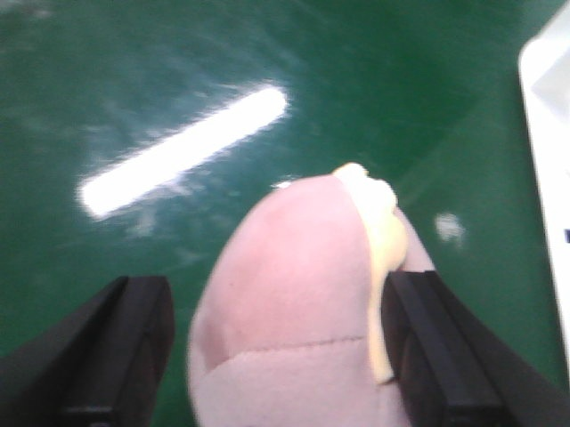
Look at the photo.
How far does the surface at [476, 45] lie from the point of view of this shot in cm?
=> 23.4 centimetres
When you look at this photo, can you tell me which of the two, the surface at [61, 39] or the surface at [52, 394], is positioned farther away from the camera that took it?
=> the surface at [61, 39]
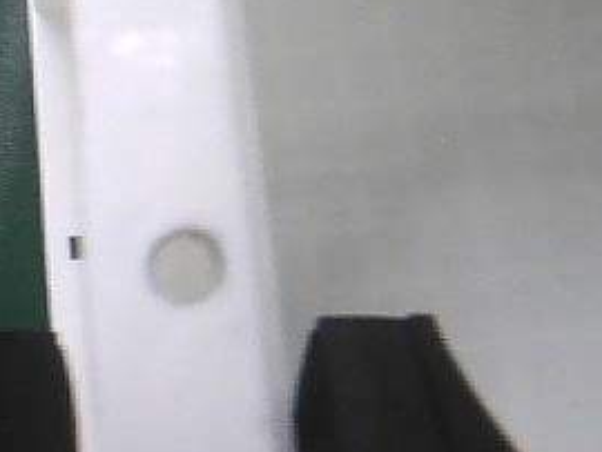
How far does the surface at [458, 50] lie from the point of view of this shot in cm?
=> 34.4 centimetres
When you look at this photo, can you tell me which of the two, the surface at [395, 121] or the surface at [88, 159], is positioned farther away from the camera that took it?
=> the surface at [395, 121]
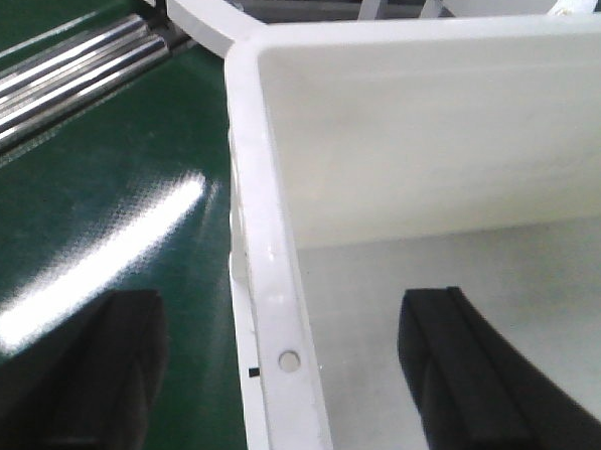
How far does the surface at [101, 211] lie from the point of view of this shot in cm?
=> 41.7 centimetres
When you look at this photo, can you tell me which of the two, the surface at [366, 437] or the surface at [521, 246], is positioned farther away from the camera that took it?
=> the surface at [521, 246]
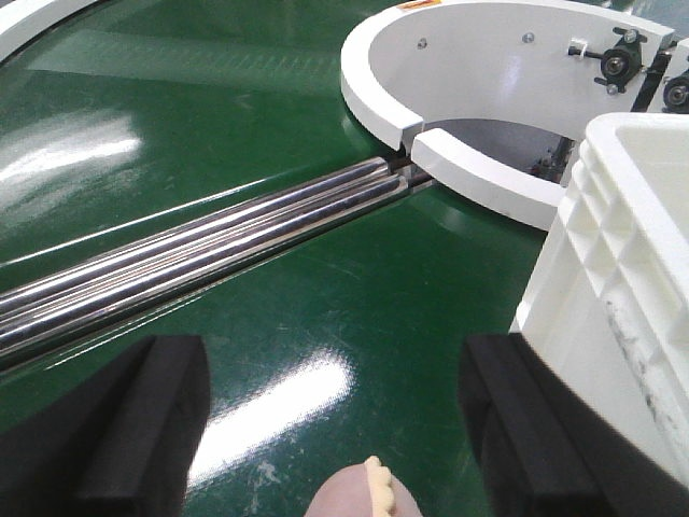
How far does the surface at [283, 335] lie from the point of view of this shot in cm?
=> 44.4 centimetres
When you look at this photo, can you tell me which of the two, the surface at [71, 265] or the surface at [516, 65], is positioned farther away from the camera that took it?
=> the surface at [516, 65]
